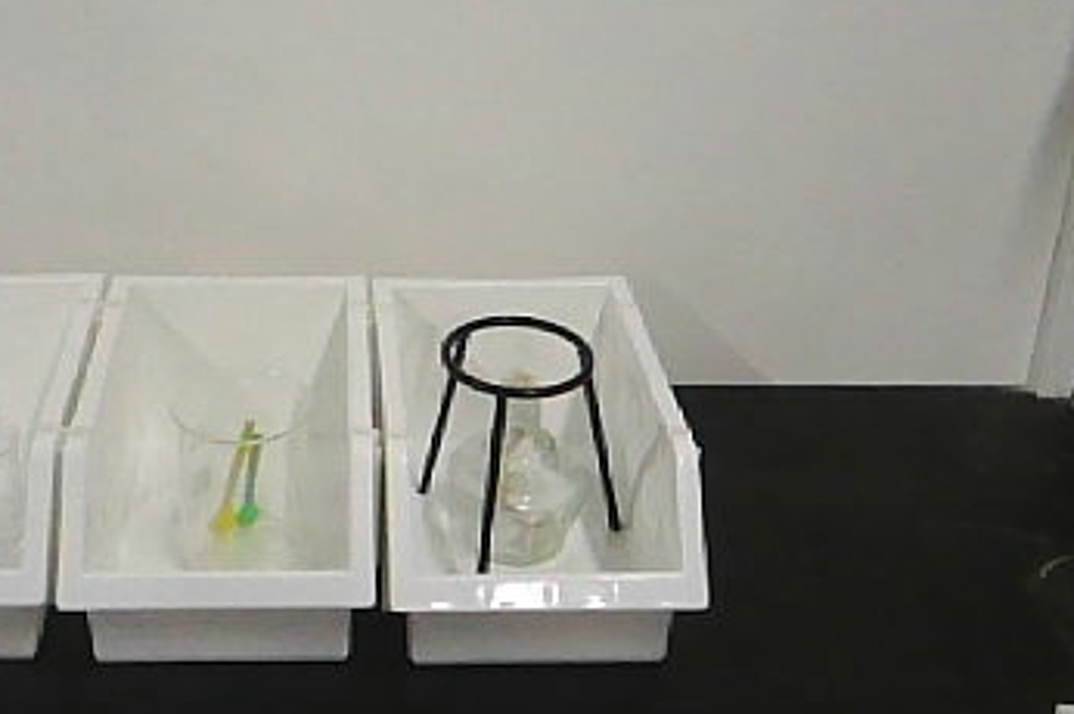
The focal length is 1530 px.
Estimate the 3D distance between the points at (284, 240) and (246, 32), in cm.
13.8
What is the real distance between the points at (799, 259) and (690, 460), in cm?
27.7
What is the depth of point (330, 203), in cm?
97.0
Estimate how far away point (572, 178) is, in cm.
96.3
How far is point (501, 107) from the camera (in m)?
0.94
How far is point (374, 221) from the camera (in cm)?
97.5
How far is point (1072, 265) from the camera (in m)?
0.98
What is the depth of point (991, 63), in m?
0.94
